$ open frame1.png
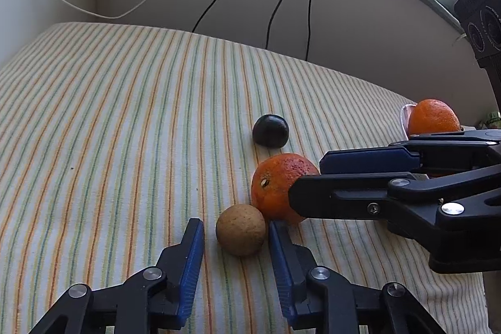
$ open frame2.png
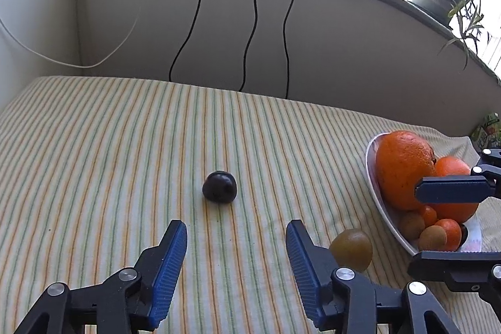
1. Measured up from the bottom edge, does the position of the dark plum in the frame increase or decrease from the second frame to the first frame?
increase
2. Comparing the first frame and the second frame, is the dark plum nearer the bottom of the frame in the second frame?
yes
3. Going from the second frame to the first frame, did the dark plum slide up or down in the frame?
up
